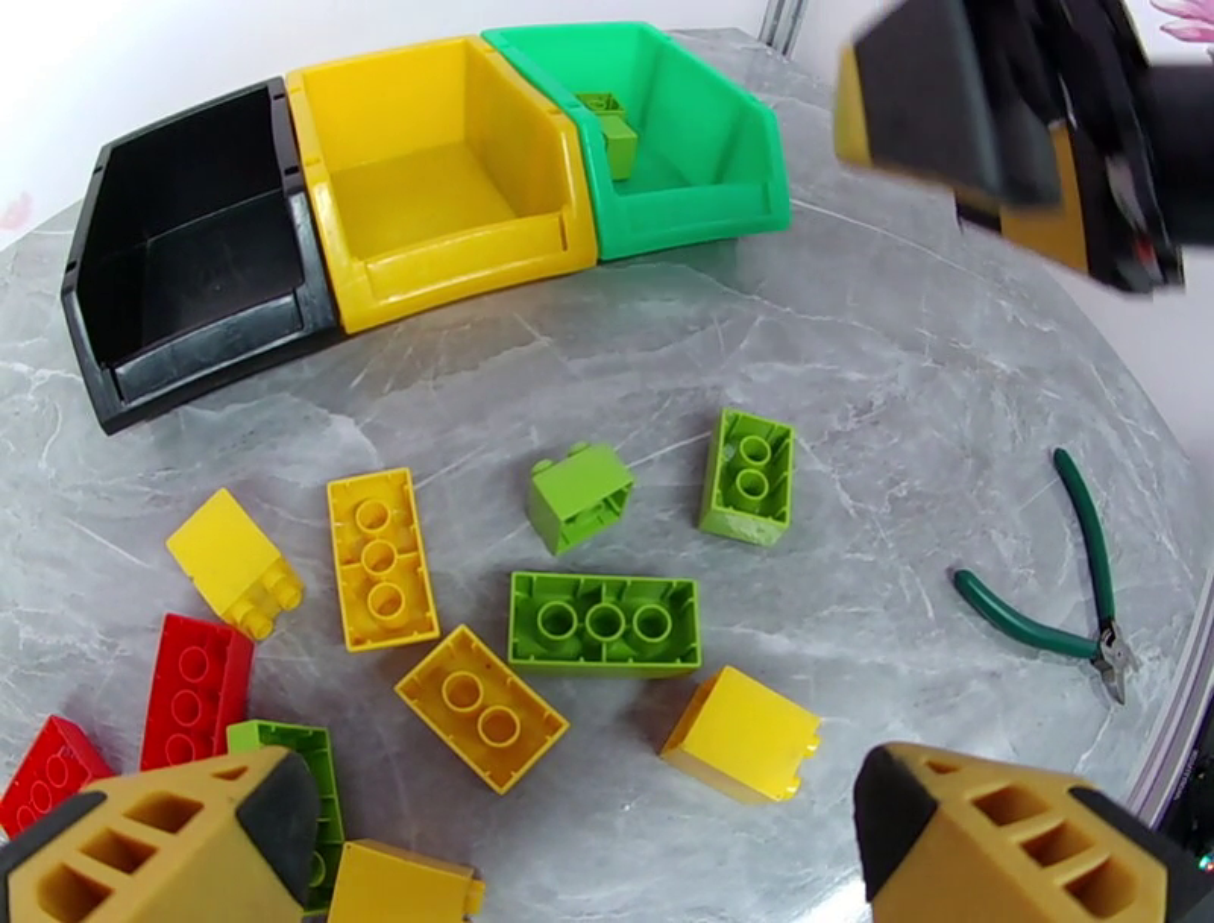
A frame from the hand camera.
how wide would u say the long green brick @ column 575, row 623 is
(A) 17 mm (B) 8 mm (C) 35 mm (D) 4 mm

C

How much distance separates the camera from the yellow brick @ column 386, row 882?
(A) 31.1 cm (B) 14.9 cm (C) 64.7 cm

B

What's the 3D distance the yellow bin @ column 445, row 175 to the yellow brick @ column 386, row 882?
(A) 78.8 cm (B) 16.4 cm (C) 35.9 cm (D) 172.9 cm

C

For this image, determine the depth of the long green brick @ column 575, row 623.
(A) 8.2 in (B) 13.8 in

A

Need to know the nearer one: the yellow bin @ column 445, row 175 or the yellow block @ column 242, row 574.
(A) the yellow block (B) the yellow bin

A

